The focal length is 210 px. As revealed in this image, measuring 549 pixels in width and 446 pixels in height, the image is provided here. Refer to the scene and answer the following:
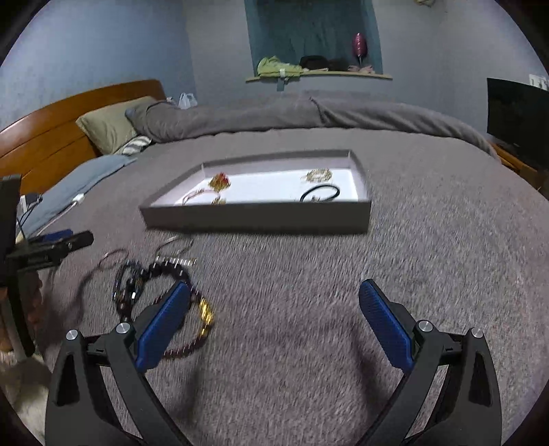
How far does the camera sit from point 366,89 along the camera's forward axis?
5.841ft

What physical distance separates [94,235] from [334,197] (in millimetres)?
405

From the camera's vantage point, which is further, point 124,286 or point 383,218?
point 383,218

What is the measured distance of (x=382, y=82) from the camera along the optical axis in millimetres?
1671

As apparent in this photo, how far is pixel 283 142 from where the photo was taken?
1.926ft

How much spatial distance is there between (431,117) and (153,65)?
223.2 centimetres

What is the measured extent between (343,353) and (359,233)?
11.7cm

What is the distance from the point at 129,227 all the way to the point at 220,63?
2.52 metres

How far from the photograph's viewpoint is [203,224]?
0.24 meters

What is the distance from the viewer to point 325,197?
0.875ft

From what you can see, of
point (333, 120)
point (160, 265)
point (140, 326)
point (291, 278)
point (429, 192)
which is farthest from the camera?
point (333, 120)

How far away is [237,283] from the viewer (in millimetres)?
163

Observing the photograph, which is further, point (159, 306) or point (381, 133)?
point (381, 133)

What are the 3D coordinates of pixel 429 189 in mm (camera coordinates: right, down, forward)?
(240, -55, 254)

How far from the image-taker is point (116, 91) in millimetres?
1016

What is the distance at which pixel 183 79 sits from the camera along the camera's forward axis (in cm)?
182.7

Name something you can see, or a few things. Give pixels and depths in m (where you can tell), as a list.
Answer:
- grey tray [260, 220]: 0.213 m
- black hair tie [321, 193]

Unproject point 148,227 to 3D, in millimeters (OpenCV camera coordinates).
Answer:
(-180, 4, 273)
